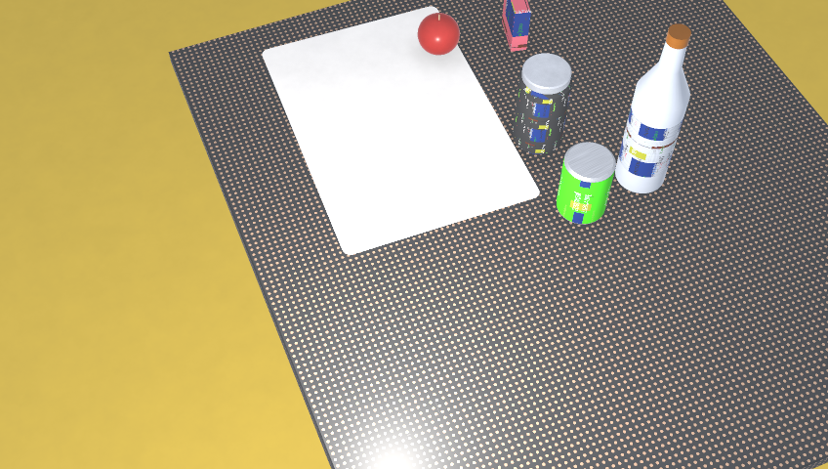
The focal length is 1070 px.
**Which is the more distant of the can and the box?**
box

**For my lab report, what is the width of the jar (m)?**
0.08

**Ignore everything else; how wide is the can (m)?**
0.07

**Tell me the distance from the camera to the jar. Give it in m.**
1.57

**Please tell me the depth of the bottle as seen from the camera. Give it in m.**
1.49

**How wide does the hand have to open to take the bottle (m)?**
0.07

